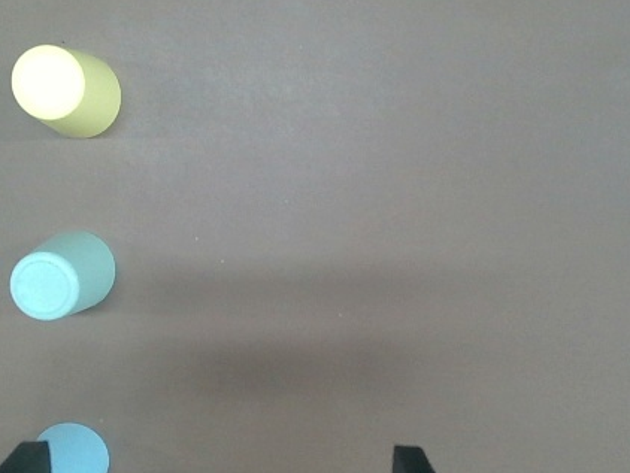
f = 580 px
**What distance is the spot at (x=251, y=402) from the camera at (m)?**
0.557 m

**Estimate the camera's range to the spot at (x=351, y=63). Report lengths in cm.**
53.2 cm

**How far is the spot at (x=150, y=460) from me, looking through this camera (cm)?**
55.4 cm

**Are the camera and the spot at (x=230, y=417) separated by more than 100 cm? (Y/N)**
N

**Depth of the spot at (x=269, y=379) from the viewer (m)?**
0.556 m

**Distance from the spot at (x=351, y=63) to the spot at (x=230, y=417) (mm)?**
354 mm

